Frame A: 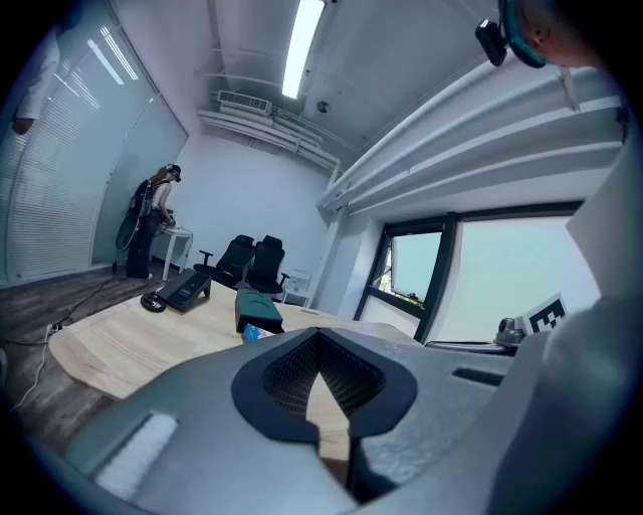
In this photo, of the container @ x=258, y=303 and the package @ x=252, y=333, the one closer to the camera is the package.
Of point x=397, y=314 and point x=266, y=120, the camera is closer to point x=397, y=314.
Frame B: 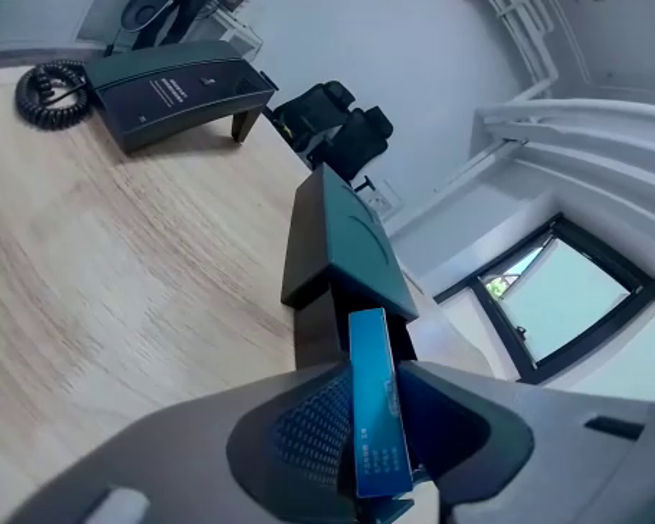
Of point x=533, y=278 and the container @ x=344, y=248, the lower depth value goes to the container @ x=344, y=248.
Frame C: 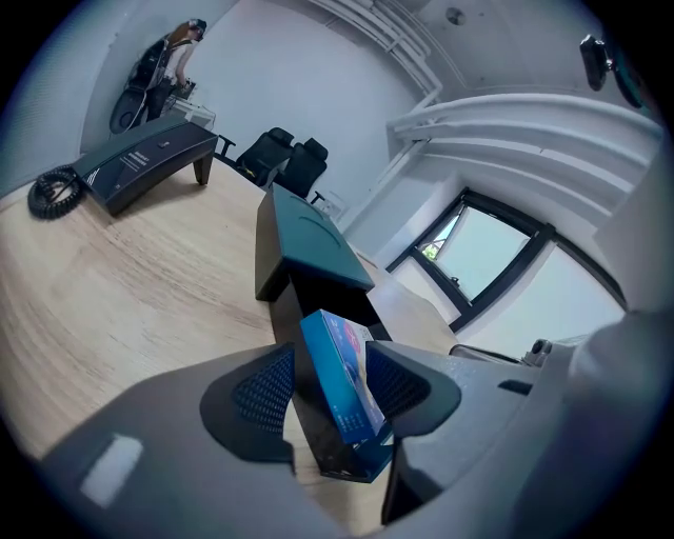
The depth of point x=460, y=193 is 1.31 m.
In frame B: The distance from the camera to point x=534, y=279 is 1.23 m.
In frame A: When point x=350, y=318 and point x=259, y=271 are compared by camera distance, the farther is point x=259, y=271.
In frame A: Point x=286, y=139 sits 2.15 m from the camera.
